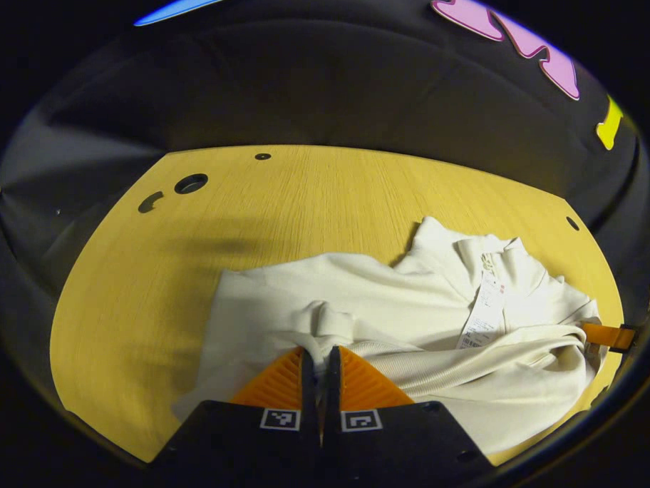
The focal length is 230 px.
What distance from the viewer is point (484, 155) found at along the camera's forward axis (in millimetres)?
337

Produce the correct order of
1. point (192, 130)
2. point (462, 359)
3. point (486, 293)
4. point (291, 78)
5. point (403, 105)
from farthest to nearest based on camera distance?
point (192, 130) > point (403, 105) > point (291, 78) > point (486, 293) > point (462, 359)

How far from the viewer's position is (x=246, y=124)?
32.1 cm

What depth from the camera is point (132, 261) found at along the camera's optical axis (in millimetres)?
196

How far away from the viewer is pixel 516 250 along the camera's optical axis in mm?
211

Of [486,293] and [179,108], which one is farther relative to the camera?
[179,108]

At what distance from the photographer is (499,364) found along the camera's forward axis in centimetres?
12.0

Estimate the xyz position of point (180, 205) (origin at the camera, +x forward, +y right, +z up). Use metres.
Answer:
(0.262, -0.196, 0.061)

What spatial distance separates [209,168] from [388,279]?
33.1 cm

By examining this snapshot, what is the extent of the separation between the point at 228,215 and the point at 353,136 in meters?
0.256

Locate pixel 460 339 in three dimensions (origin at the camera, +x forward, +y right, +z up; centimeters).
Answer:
(15.3, 11.5, -9.1)

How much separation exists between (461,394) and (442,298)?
10.1 cm

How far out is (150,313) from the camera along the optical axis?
0.524 feet

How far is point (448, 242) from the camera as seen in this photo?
8.97 inches

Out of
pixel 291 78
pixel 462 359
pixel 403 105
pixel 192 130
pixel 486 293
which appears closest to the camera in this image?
pixel 462 359

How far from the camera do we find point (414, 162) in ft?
1.198

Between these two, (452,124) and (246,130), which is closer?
(452,124)

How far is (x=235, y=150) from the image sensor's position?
0.361 meters

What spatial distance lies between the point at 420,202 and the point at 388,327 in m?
0.204

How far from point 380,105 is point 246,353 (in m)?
0.380

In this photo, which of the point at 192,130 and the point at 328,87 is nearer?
the point at 328,87

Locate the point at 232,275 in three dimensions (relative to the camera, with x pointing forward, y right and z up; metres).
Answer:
(0.185, -0.080, -0.031)

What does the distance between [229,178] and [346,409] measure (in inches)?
13.11
